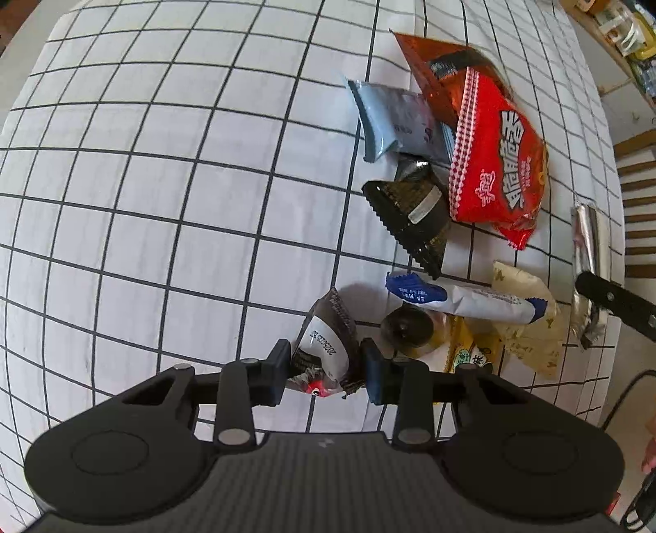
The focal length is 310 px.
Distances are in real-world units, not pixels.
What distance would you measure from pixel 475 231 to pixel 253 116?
16.7cm

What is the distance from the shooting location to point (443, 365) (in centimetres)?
17.1

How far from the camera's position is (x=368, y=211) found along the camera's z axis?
0.182 metres

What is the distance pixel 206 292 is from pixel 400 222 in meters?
0.109

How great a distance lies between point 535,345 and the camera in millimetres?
144

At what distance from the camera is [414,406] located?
0.069 m

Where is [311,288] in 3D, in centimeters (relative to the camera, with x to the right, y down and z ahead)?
(-0.7, 0.9, 17.4)

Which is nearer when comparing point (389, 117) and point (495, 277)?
point (389, 117)

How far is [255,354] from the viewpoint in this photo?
0.166 metres

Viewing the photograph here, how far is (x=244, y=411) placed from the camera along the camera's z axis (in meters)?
0.069

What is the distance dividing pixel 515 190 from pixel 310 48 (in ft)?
0.564

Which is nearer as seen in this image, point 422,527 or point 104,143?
point 422,527

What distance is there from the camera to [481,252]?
0.197 m

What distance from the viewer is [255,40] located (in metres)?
0.171

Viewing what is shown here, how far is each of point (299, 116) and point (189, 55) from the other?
0.099m

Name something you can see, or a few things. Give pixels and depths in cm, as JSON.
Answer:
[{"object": "orange-brown bag", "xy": [443, 70], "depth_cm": 15.2}, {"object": "blue-and-white tube", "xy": [472, 301], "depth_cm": 12.6}, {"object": "grey-blue packet", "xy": [394, 119], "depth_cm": 16.3}, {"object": "yellow packet", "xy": [472, 353], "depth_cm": 17.0}, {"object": "red chip bag", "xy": [498, 160], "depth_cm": 15.1}]

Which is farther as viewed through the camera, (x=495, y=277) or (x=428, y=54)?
(x=495, y=277)

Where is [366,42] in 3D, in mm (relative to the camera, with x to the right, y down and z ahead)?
(33, -179, 187)
